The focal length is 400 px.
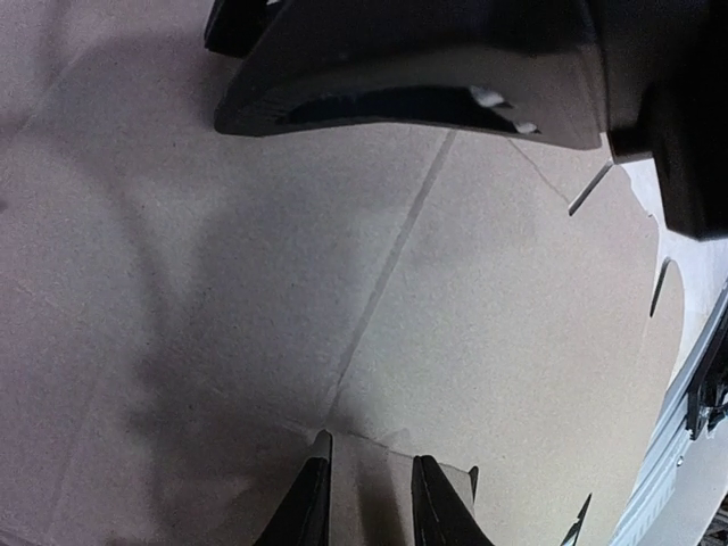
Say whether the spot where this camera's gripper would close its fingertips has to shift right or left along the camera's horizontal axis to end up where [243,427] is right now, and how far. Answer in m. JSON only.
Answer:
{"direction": "left", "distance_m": 0.033}

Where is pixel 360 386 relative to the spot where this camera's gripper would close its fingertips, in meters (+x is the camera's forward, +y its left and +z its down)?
(0.015, 0.003, -0.019)

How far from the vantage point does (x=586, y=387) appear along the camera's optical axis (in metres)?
0.16

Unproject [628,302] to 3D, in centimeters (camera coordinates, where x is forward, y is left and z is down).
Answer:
(17.4, -13.4, 1.4)

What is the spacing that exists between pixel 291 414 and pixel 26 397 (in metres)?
0.07

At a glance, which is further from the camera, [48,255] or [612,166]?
[612,166]

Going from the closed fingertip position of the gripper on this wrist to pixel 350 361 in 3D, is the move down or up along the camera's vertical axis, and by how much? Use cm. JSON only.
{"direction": "up", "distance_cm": 2.7}

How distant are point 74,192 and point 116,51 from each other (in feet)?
0.12

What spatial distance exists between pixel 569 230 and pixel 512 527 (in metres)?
0.13

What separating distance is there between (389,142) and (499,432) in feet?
0.36

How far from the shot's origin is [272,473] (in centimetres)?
9.9

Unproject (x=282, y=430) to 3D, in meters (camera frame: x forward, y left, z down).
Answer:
(0.100, 0.022, 0.042)

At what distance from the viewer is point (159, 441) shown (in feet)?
0.28

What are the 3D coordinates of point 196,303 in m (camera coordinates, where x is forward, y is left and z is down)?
(0.090, 0.040, 0.007)

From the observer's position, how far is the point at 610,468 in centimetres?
18.4

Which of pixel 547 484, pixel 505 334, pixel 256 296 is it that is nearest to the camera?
pixel 256 296

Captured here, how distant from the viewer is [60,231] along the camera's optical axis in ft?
0.24

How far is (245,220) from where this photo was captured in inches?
3.69

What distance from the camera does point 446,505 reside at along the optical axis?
2.69 inches

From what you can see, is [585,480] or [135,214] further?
[585,480]

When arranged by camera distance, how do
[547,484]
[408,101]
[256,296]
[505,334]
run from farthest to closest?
[547,484]
[505,334]
[256,296]
[408,101]

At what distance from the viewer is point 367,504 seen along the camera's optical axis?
11.3 centimetres

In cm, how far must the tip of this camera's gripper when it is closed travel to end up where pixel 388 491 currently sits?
2.9

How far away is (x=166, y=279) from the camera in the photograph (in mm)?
86

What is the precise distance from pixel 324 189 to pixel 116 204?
0.172ft
